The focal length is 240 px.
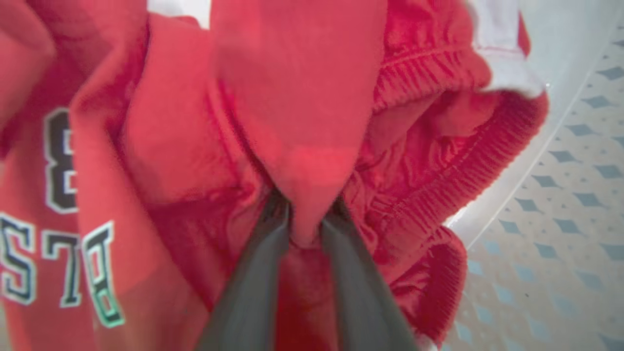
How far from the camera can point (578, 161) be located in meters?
0.082

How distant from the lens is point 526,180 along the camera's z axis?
0.324 feet

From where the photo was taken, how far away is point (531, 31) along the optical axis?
10.0 cm

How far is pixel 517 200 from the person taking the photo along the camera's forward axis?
0.101 m

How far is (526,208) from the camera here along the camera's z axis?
97mm

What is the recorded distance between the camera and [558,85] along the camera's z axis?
0.309ft

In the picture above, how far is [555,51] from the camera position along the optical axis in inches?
3.76

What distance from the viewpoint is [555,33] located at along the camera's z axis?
0.095 metres

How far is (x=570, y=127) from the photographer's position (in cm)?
8.8
